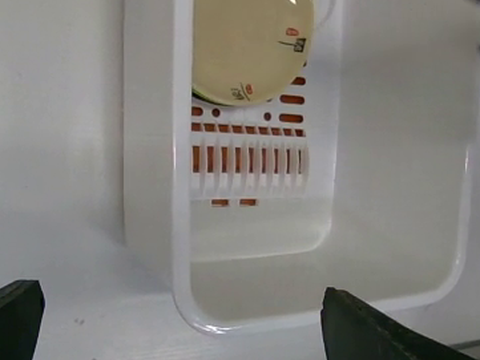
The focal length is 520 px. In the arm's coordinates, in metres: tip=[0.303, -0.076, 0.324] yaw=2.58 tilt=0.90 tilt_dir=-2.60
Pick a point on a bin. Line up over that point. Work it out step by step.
Bin: at (153, 180)
Spot straight below the gripper: (5, 222)
Offset right in the image ~ 0.077 m
Offset up in the image ~ 0.034 m
Image right, in the arm's axes = (cos(yaw), sin(yaw)) = (cos(2.58), sin(2.58)) = (-0.846, 0.533)
Image up, in the arm's axes = (-sin(yaw), cos(yaw)) = (-0.533, -0.846)
Move = offset right * image right + offset up * image up = 0.077 * (-0.846, 0.533) + 0.034 * (-0.533, -0.846) = (-0.083, 0.012) m
Goal = tip + move = (0.303, -0.076) + (-0.083, 0.012) = (0.220, -0.064) m
Distance to move = sqrt((-0.083)**2 + 0.012**2) = 0.084 m
Lined up already (within 0.02 m)? 0.084 >= 0.02, so no
